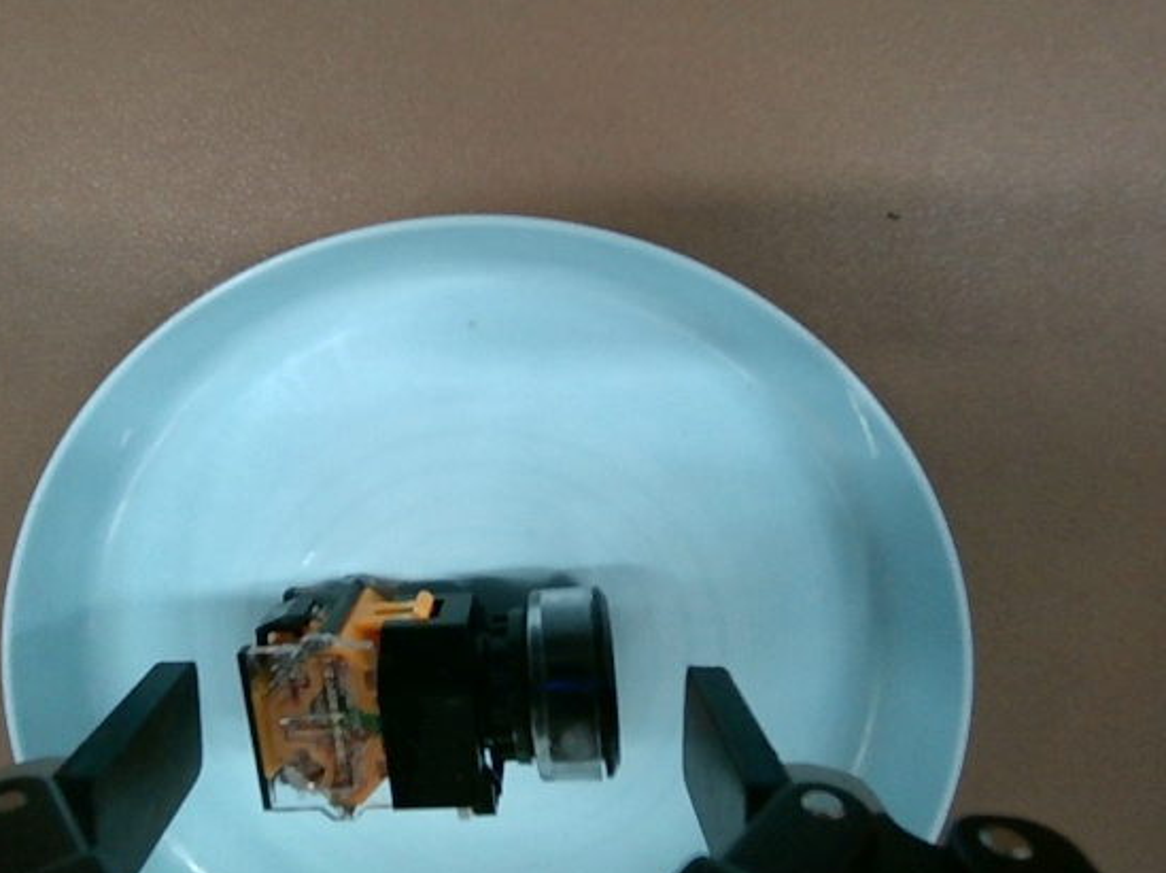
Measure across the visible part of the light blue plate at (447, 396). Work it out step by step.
Actual span: about 17.4 cm
Edges: (15, 558), (954, 558)
Span in pixels = 954 - 15 = 939 px
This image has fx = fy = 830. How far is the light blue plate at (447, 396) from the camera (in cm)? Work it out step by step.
Distance from the camera = focal length * actual span / span in pixels = 830 * 17.4 / 939 = 15.4 cm
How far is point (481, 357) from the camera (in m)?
0.160
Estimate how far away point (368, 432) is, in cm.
16.5
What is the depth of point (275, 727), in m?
0.150
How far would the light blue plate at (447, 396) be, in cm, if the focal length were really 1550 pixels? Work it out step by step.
Distance from the camera = focal length * actual span / span in pixels = 1550 * 17.4 / 939 = 28.7 cm
